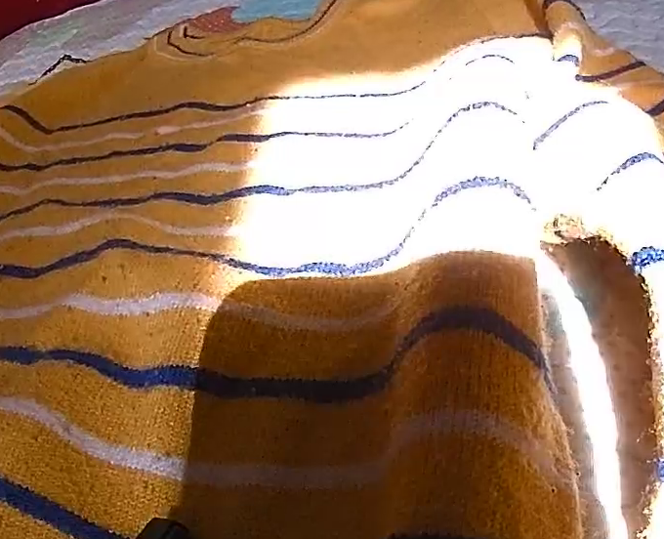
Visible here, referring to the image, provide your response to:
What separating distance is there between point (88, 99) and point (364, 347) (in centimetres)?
28.5

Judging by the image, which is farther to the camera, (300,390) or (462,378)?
(300,390)

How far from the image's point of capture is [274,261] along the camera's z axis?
0.539 feet

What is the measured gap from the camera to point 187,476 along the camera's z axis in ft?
0.377

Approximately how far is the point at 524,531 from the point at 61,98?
1.148ft

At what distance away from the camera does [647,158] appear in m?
0.140

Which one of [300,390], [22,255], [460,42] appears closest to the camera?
[300,390]

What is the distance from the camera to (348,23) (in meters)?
0.342

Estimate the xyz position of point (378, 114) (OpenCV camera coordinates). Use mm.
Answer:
(17, -63, 238)

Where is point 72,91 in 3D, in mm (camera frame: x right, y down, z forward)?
(-164, -113, 338)

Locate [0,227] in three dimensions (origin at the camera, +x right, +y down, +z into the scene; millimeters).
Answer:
(-141, -22, 226)

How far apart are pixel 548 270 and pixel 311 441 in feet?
0.239

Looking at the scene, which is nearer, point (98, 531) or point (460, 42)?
point (98, 531)

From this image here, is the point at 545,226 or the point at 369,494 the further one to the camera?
the point at 545,226

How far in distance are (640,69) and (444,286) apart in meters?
0.220

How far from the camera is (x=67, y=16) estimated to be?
61.0 cm

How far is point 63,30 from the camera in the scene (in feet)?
1.787

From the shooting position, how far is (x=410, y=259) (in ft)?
0.452

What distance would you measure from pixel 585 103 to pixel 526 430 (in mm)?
126

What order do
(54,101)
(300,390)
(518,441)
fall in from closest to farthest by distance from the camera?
(518,441)
(300,390)
(54,101)

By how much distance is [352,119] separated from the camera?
24.0cm

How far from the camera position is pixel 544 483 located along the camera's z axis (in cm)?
8.8

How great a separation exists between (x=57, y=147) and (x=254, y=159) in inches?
5.20
